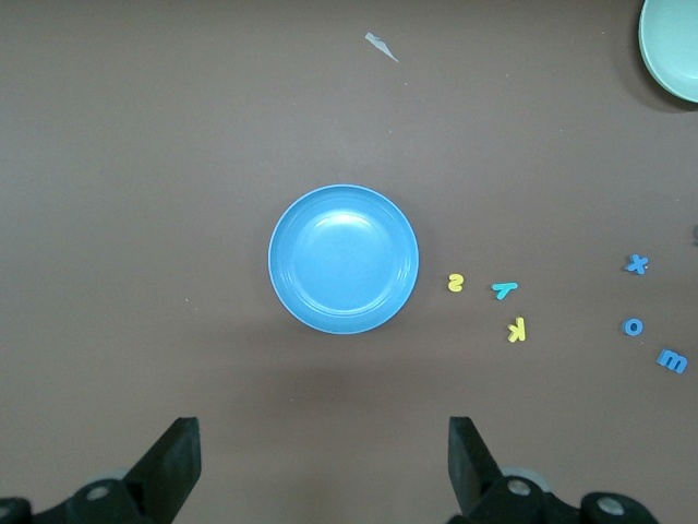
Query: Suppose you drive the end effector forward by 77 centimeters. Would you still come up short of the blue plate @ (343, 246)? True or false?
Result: false
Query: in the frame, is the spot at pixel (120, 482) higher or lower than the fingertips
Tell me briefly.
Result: The spot at pixel (120, 482) is lower in the frame.
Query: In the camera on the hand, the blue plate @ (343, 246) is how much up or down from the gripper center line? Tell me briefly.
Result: 5.4 centimeters up.
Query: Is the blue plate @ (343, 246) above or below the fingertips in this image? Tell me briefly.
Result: The blue plate @ (343, 246) appears above the fingertips in the image.
